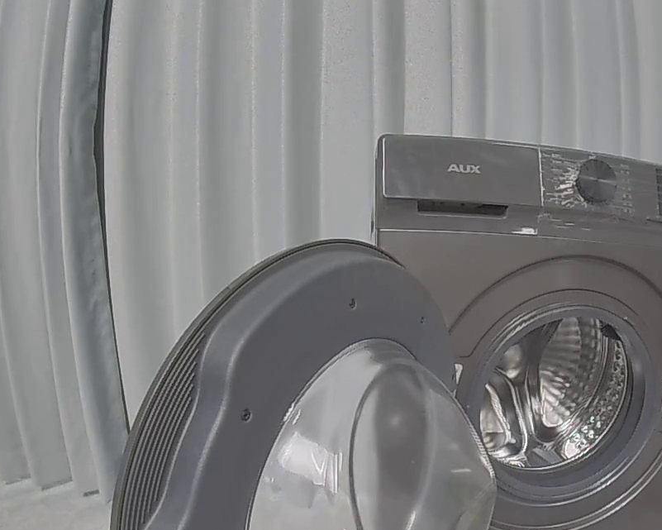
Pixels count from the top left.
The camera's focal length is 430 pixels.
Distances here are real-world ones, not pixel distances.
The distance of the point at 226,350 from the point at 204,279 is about 79 cm.
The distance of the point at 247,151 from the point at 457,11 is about 61 cm.
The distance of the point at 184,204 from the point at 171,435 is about 87 cm.
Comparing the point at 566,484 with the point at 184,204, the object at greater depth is the point at 184,204.
